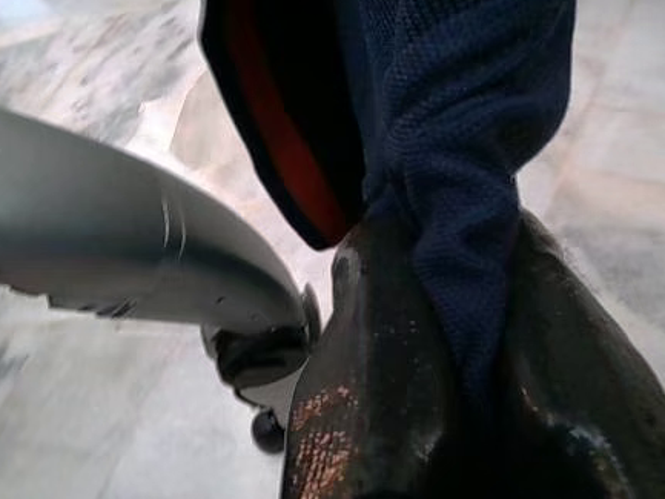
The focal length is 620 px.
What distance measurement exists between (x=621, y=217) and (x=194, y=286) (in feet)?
2.190

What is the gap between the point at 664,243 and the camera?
80.0 cm

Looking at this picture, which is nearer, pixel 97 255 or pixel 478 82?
pixel 478 82

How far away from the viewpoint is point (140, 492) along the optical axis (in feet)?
2.807

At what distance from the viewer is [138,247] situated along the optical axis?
329mm

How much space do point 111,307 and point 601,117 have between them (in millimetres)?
793

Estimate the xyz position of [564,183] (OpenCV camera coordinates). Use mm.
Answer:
(333, -94, 869)

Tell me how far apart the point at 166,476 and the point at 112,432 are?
0.118 m

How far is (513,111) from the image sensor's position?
0.067 metres

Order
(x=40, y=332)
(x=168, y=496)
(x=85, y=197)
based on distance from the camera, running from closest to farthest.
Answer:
(x=85, y=197) < (x=168, y=496) < (x=40, y=332)

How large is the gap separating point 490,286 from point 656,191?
2.917 ft

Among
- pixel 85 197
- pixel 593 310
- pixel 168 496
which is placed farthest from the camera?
pixel 168 496

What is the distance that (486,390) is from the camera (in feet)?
0.193

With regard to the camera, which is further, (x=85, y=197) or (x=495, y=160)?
(x=85, y=197)

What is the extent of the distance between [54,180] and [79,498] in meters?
0.728

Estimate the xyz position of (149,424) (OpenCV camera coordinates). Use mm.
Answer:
(-262, 254, 906)

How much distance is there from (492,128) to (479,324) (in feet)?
0.071

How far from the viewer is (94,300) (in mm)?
333

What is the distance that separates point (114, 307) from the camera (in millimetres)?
347

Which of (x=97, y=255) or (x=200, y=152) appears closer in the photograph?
(x=97, y=255)

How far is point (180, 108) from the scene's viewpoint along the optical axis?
117.5 cm

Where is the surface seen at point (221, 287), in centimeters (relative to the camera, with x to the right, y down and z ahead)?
(-6.7, 2.4, 38.6)

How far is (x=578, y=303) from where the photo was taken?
0.197 feet
